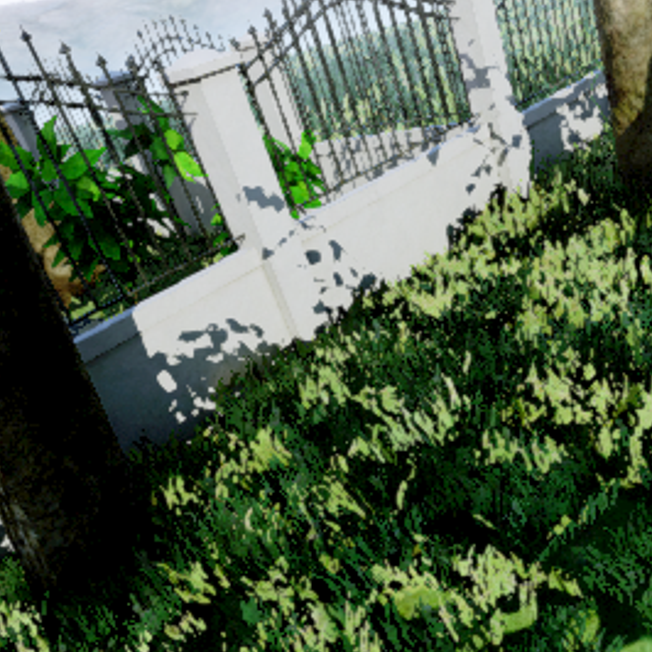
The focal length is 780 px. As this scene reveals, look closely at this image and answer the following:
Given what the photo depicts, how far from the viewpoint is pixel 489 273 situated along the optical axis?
672 cm

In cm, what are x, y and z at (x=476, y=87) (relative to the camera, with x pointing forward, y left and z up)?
(835, -162, 242)

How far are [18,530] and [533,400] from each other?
112 inches

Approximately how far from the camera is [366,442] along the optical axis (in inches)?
178

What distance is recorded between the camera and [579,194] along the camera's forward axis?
7.57 m

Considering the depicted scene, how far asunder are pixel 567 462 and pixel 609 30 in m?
4.14

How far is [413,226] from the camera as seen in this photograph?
25.4 feet

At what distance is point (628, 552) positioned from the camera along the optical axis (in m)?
3.18

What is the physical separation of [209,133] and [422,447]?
119 inches

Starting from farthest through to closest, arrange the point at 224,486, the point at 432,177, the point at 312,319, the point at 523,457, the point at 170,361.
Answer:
1. the point at 432,177
2. the point at 312,319
3. the point at 170,361
4. the point at 224,486
5. the point at 523,457

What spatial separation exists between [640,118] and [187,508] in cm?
481

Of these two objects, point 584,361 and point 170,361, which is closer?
point 584,361

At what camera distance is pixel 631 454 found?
147 inches

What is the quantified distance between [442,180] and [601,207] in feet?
5.27

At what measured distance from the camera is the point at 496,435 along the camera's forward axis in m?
4.17

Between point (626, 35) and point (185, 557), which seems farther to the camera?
point (626, 35)

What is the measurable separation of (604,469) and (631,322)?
1390 mm

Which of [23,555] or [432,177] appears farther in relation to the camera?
[432,177]

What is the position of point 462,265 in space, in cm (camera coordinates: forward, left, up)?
(712, -126, 52)

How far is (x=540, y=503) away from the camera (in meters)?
3.66

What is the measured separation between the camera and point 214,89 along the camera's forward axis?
20.0 feet

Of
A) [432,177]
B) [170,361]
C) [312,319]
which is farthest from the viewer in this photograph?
[432,177]

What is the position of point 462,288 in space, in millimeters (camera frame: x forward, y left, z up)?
(6617, -1177, 303)
